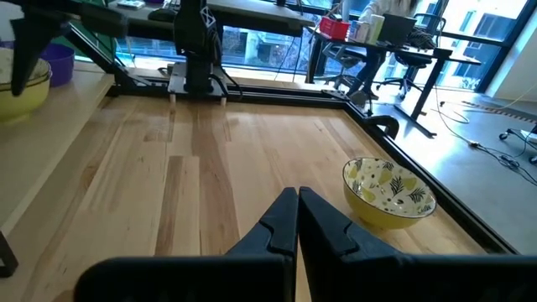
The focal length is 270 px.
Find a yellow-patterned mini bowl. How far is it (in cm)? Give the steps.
Location: (388, 192)
Endpoints: (344, 192), (433, 192)
Size in the image = 433 − 344 = 89 px
Actual size ≈ 12.0 cm
Depth = focal length × actual size ÷ size in the image = 270 × 12.0 ÷ 89 = 36.4 cm
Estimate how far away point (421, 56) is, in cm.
254.7
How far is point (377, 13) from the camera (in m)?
2.33
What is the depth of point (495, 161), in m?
2.56
